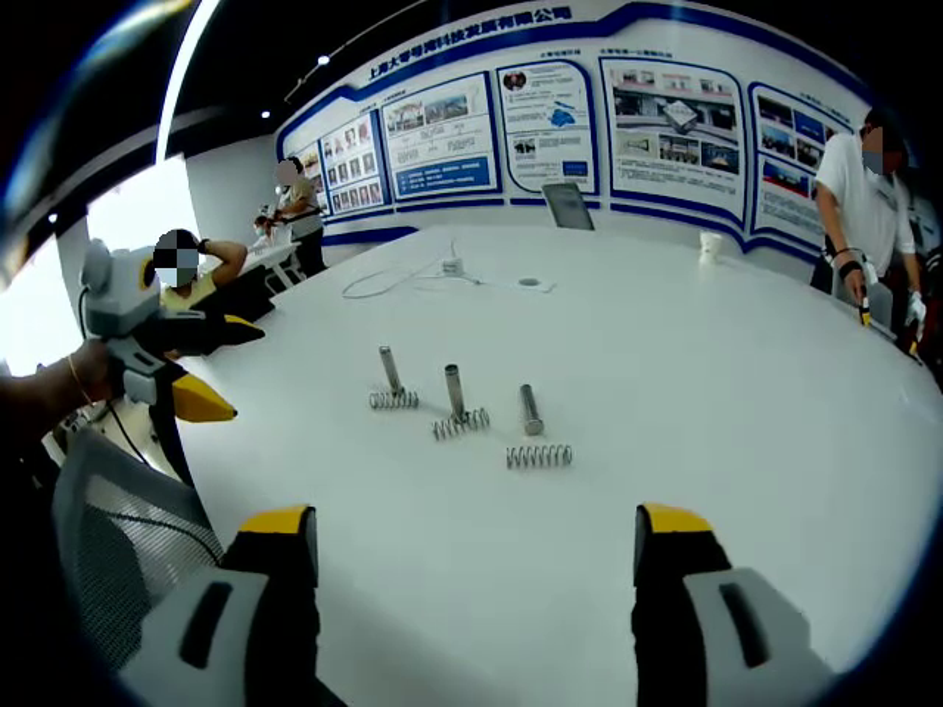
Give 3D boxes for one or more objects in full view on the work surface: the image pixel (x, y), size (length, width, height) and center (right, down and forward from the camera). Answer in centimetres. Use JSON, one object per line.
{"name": "metal pin", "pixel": [534, 426], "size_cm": [5.1, 1.6, 1.6], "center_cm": [5.4, 5.2, 27.4]}

